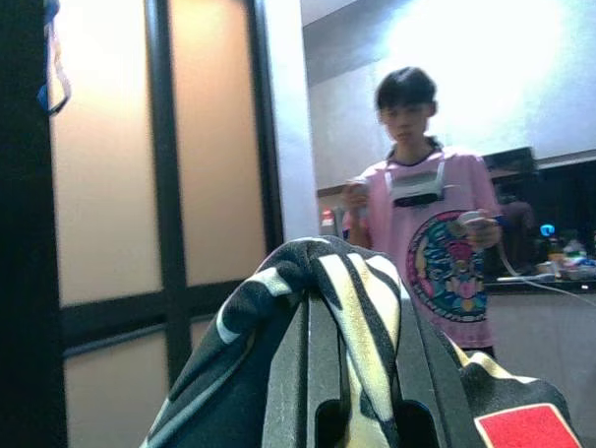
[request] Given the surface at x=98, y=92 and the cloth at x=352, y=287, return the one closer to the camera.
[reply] cloth at x=352, y=287
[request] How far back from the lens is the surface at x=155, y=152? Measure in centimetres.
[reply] 98.4
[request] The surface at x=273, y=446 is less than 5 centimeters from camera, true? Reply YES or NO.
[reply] NO.
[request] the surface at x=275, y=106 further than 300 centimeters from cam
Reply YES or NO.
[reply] NO.
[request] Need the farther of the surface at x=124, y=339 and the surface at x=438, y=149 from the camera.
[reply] surface at x=438, y=149
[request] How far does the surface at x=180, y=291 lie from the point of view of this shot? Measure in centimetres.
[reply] 98.7
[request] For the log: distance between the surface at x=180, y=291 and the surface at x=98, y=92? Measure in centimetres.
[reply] 49.5
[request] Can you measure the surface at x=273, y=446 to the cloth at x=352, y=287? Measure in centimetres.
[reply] 3.5
